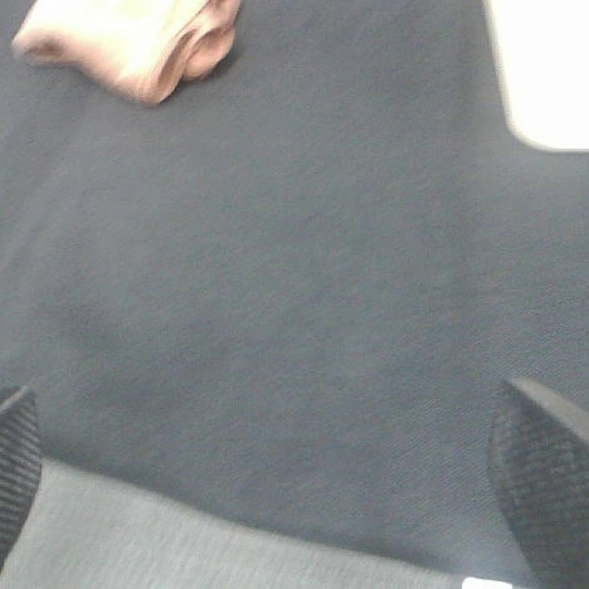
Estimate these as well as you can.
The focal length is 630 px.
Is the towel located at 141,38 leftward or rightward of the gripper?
The towel located at 141,38 is positioned to the gripper's left.
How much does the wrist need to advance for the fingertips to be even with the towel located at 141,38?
The gripper's remaining advance to be level with the towel located at 141,38 is 0.420 m.
